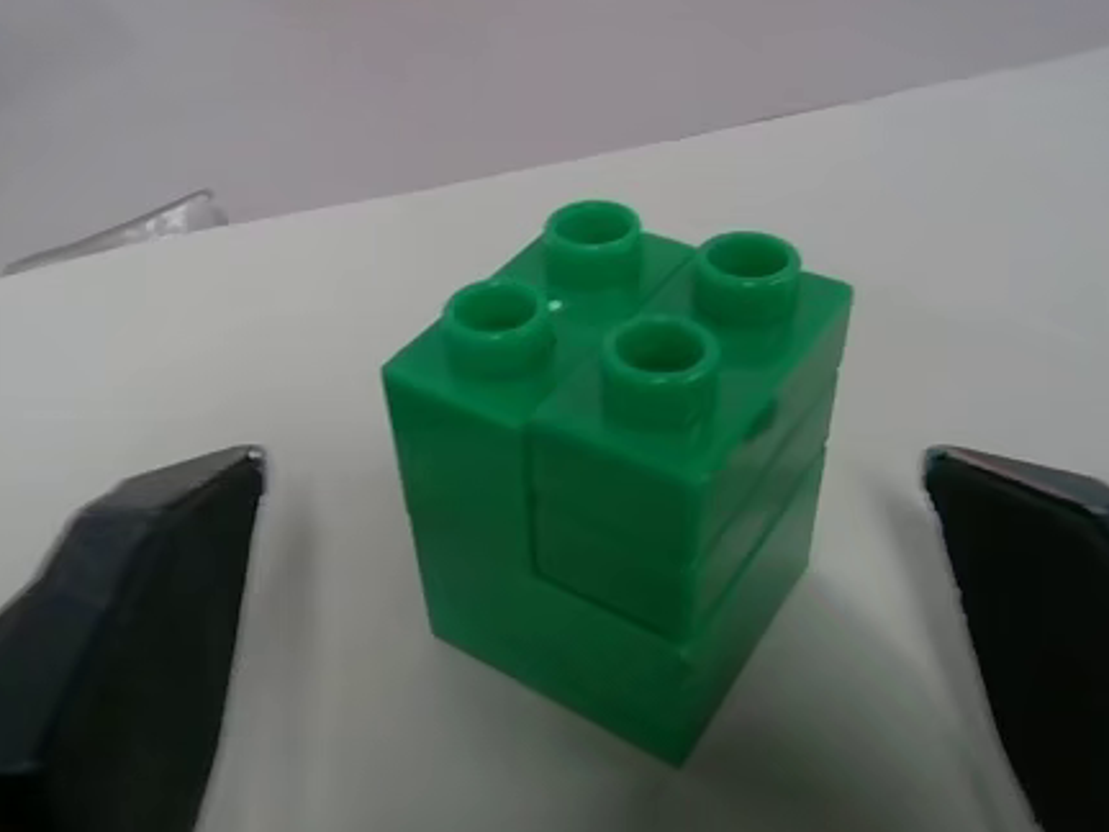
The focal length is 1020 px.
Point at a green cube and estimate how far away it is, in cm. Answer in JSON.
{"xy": [612, 468], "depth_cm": 7.7}
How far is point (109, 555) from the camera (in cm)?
7.4
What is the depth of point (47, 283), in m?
0.172
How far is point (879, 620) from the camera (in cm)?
10.6
